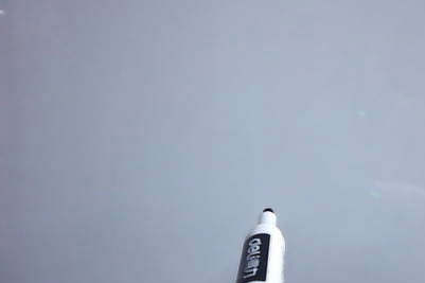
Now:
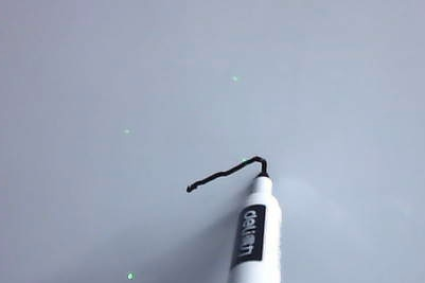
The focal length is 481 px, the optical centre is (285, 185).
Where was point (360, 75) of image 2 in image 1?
out of view
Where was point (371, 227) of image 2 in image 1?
out of view
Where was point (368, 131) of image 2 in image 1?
out of view
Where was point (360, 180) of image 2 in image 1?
out of view
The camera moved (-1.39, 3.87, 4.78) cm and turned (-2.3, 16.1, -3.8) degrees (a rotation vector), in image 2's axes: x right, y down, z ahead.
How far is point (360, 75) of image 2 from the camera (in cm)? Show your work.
Same point in image 1: out of view, so can't triangulate
Depth ≈ 17.1 cm
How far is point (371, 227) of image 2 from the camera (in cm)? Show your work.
Same point in image 1: out of view, so can't triangulate
Depth ≈ 17.7 cm
